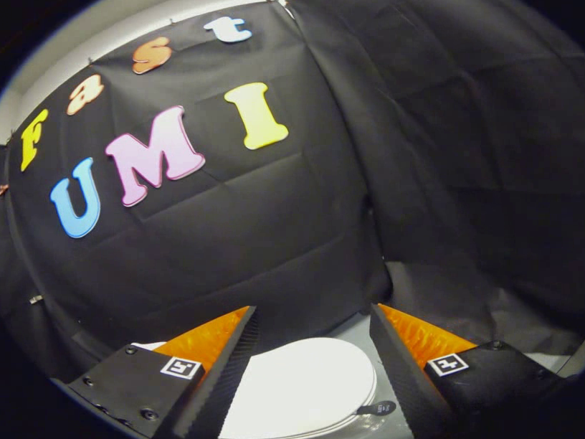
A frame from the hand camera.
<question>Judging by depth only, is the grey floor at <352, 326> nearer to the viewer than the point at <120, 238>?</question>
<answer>No.</answer>
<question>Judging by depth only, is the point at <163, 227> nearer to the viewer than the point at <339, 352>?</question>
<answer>No.</answer>
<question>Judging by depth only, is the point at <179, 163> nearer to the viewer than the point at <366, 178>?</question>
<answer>Yes.</answer>
